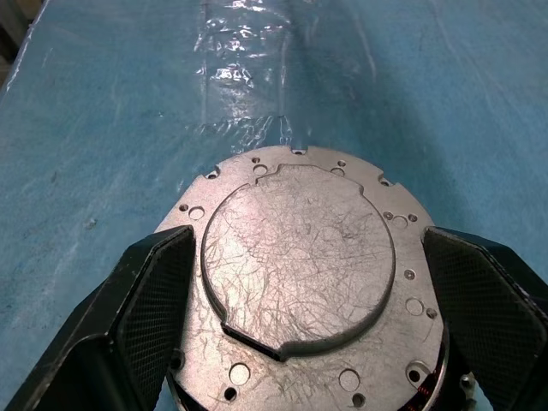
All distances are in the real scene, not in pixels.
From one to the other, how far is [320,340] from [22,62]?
0.242 metres

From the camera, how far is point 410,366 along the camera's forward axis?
77mm

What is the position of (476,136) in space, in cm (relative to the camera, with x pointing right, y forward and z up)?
(10.8, 17.5, 3.7)

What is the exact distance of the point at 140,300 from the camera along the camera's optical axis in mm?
66

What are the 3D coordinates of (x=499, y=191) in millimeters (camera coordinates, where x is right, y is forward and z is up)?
(107, 156, 7)

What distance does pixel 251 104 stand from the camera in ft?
0.615

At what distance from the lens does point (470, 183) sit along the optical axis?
0.520ft

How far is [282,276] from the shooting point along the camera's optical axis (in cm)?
8.7

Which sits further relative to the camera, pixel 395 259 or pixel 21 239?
pixel 21 239

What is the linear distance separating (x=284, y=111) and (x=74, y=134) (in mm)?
110

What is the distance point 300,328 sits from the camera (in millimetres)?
78

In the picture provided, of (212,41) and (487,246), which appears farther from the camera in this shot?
(212,41)

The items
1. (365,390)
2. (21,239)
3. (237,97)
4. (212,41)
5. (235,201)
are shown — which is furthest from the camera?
(212,41)

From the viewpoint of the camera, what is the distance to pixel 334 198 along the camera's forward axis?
4.01 inches

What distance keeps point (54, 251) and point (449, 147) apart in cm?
18.9

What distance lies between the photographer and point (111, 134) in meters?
0.173

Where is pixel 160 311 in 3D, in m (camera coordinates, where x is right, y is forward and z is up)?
(-0.024, 0.074, -0.023)

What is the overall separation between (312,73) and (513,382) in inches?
7.10

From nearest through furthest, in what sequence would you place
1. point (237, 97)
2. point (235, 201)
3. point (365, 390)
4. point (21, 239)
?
1. point (365, 390)
2. point (235, 201)
3. point (21, 239)
4. point (237, 97)

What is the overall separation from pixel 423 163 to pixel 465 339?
0.343ft

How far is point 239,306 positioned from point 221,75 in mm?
157

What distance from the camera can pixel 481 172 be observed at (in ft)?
0.533

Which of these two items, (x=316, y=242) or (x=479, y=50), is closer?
(x=316, y=242)
